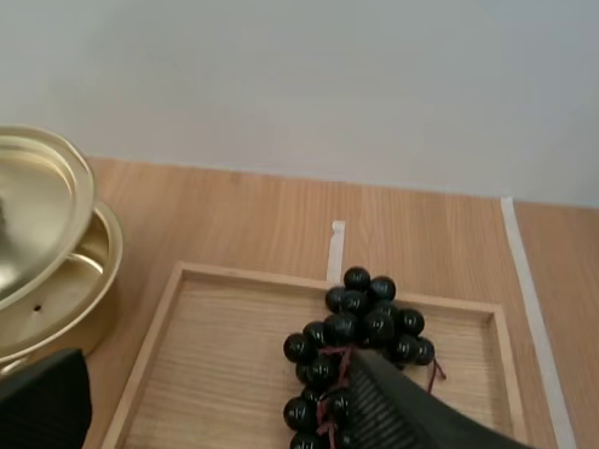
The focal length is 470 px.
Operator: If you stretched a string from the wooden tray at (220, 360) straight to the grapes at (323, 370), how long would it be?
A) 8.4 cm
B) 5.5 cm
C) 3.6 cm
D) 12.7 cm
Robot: A)
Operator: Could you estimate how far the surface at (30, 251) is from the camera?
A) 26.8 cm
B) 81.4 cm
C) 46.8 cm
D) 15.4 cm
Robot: A)
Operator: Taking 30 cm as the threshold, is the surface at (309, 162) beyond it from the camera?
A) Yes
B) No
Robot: A)
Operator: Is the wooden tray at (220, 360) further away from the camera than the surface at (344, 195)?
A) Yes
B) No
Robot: B)
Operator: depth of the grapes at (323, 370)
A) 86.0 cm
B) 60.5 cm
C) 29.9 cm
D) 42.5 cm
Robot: C)
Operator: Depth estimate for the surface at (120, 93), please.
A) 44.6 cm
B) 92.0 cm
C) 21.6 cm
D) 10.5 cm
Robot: A)
